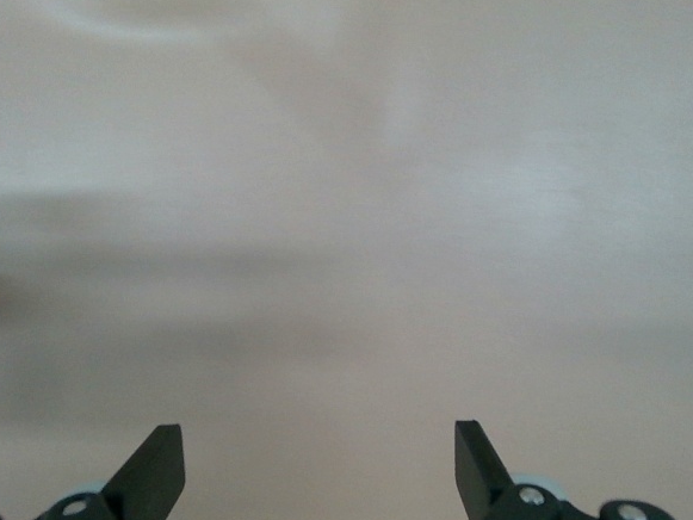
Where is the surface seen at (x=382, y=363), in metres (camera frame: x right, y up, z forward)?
(0.039, -0.113, 0.504)

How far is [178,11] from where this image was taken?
488 millimetres

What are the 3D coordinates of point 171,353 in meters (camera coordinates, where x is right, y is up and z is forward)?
(-0.198, -0.106, 0.522)

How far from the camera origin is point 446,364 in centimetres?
49.8

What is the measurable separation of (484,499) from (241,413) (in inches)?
17.62

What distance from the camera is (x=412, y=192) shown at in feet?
1.596

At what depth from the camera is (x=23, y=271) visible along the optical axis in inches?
20.57

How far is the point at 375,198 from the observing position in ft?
1.609

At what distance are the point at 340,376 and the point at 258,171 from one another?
0.241 metres

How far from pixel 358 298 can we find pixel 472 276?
124 mm

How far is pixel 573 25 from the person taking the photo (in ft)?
1.514

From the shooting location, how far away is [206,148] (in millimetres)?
498

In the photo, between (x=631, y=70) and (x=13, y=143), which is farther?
(x=13, y=143)

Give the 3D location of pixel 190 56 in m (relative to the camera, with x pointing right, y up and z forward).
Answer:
(-0.166, 0.216, 0.490)

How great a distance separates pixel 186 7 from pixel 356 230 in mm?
297

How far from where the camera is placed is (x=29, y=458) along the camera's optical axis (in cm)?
53.2

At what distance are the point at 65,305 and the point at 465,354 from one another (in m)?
0.452

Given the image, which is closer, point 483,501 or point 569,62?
point 483,501

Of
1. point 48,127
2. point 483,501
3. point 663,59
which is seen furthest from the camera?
point 48,127

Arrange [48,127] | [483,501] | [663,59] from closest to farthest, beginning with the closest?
[483,501], [663,59], [48,127]

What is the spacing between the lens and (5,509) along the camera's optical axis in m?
0.543

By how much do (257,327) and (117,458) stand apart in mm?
220
